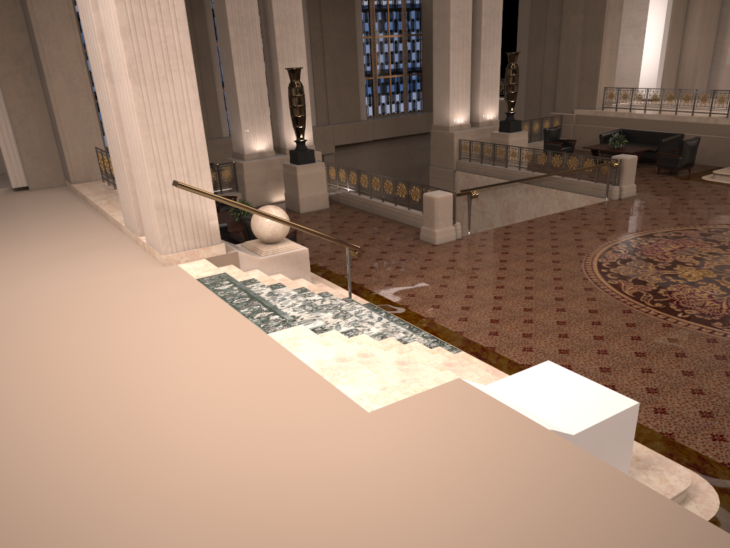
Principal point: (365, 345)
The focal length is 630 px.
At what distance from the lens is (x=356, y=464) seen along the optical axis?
3566 mm

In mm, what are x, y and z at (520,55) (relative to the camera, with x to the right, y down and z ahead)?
(4972, -9275, 20047)

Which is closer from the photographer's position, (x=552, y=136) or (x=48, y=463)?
(x=48, y=463)

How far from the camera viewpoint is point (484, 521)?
3092mm

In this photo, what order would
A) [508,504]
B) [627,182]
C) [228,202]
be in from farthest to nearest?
1. [627,182]
2. [228,202]
3. [508,504]

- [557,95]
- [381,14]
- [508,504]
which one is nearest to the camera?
[508,504]

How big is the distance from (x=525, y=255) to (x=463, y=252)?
0.98 meters

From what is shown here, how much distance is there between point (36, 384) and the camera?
4664mm

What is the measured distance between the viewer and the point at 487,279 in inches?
355

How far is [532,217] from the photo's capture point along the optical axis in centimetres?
1486

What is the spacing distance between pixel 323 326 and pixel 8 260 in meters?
4.50

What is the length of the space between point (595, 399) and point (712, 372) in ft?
8.73

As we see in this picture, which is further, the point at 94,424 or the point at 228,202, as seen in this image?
the point at 228,202

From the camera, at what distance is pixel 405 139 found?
2419 centimetres

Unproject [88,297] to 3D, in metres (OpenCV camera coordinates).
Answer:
(-2.77, -0.48, 6.31)

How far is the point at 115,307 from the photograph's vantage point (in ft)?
19.7

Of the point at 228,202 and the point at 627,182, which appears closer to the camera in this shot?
the point at 228,202

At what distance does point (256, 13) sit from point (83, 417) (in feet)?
37.4

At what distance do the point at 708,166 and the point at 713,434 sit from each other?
12692 millimetres

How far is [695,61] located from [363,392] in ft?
69.8

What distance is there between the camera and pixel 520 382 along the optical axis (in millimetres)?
4638

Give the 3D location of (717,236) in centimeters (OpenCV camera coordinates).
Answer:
(580, -180, 1033)

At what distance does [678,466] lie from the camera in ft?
15.5
